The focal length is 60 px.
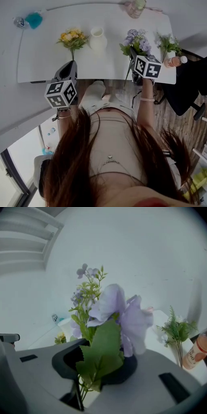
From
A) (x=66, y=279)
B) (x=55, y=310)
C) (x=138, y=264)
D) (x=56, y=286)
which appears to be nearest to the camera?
(x=138, y=264)

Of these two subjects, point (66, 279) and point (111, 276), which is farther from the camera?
point (66, 279)

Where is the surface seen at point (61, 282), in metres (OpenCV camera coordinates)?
(-0.489, -0.328, 0.576)

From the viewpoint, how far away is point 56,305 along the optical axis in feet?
2.407

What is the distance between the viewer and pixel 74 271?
496mm

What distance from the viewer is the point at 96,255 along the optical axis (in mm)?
402

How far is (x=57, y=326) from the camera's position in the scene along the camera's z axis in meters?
0.678

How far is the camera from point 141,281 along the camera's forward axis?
0.420 meters

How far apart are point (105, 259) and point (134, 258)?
22.8 centimetres

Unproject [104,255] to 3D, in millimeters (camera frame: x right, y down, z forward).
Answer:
(20, -441, 394)

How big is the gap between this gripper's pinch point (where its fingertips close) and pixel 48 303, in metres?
0.882

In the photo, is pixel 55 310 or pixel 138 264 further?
pixel 55 310

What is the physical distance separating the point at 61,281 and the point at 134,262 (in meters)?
0.753

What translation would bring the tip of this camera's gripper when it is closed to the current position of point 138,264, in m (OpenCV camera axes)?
(0.299, -0.394, 0.265)

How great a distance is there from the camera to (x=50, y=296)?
0.649 metres

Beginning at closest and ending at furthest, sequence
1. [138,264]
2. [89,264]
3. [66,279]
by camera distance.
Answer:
[138,264], [89,264], [66,279]

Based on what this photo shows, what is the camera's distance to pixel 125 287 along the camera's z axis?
1.541 ft

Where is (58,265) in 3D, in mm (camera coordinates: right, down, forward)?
(-501, -531, 490)

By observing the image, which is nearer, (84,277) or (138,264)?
(138,264)

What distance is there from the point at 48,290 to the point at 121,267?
0.927 m

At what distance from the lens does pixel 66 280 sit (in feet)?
1.810

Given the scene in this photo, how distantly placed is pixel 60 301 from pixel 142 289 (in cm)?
91.4

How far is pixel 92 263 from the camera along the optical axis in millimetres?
437

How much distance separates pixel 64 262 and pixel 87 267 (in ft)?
0.998

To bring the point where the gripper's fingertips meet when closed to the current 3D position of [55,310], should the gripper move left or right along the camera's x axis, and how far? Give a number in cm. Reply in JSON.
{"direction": "left", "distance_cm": 65.5}

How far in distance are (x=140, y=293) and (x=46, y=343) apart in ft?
3.287
